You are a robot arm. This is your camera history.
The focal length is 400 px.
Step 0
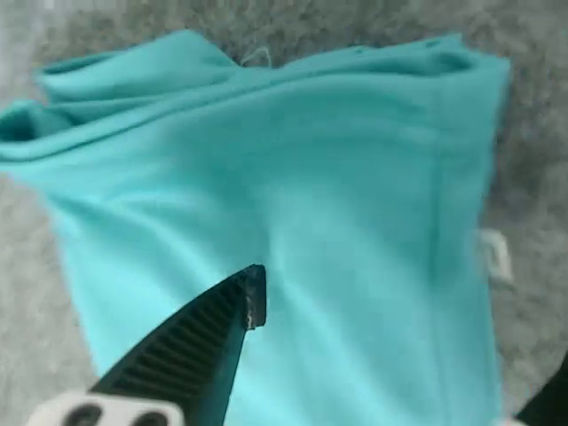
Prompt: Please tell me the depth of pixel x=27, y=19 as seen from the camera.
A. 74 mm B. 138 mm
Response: B

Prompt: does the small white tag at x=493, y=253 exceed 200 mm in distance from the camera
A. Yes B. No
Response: B

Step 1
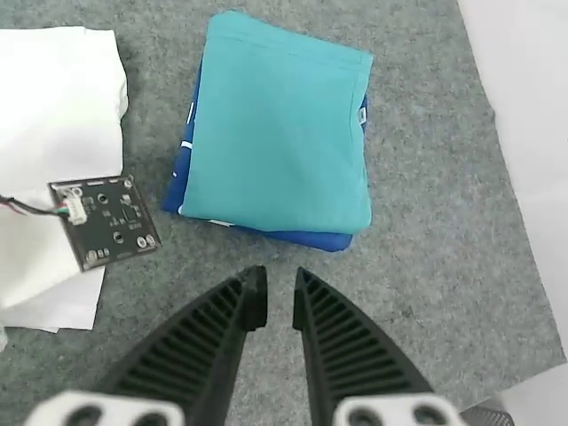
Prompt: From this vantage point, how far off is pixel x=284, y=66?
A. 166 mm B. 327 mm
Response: B

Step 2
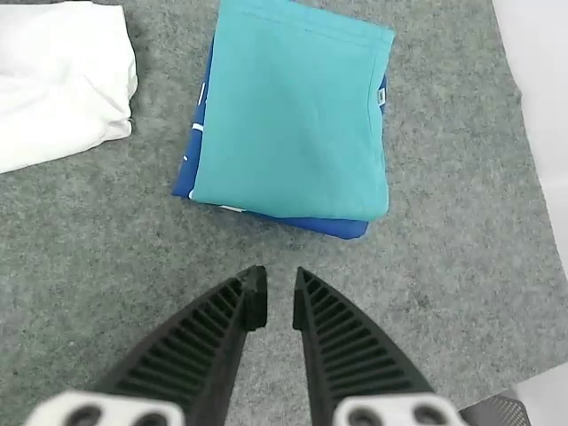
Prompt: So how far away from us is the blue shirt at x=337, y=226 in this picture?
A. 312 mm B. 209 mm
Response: A

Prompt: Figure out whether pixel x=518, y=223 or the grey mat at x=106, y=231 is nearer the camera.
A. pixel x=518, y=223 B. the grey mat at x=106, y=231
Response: B

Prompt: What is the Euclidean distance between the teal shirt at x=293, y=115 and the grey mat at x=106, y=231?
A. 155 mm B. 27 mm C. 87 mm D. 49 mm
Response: A

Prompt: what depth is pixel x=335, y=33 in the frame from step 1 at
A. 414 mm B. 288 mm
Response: A

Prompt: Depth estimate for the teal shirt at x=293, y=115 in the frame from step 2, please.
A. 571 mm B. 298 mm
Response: B

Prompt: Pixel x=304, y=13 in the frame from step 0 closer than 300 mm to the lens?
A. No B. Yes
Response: B

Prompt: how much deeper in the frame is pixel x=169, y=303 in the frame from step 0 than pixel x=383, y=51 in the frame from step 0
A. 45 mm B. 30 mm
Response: B

